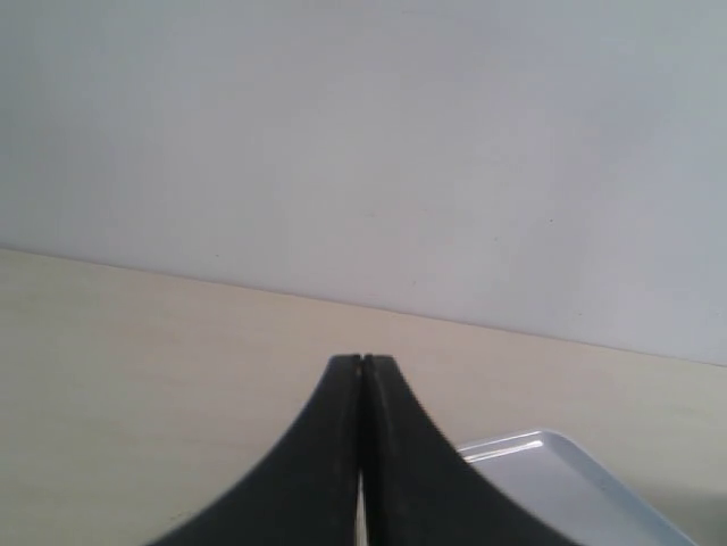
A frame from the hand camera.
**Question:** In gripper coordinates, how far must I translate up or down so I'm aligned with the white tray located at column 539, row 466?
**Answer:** You'd move 29.0 cm down.

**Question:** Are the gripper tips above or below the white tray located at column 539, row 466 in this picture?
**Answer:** In the picture, the gripper tips are above the white tray located at column 539, row 466.

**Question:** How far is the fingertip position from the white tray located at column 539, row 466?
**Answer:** That's about 44.9 cm.

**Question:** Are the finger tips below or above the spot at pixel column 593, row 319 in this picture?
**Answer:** In the picture, the finger tips are below the spot at pixel column 593, row 319.

